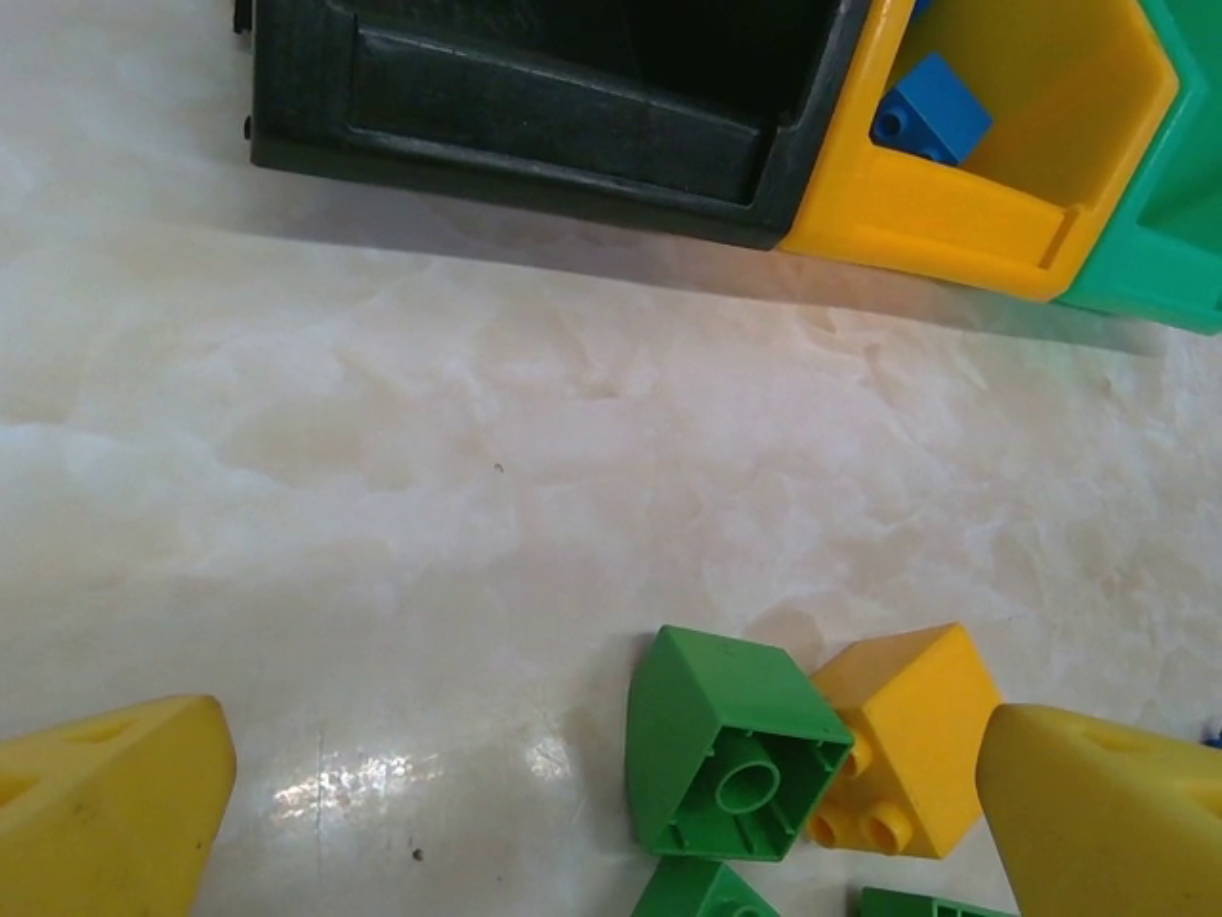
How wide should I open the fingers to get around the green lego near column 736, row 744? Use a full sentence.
Edge to edge, the green lego near column 736, row 744 spans 4.2 centimetres.
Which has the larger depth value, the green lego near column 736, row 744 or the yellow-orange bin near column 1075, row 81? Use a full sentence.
Looking at the green lego near column 736, row 744 and the yellow-orange bin near column 1075, row 81, the one further back is the yellow-orange bin.
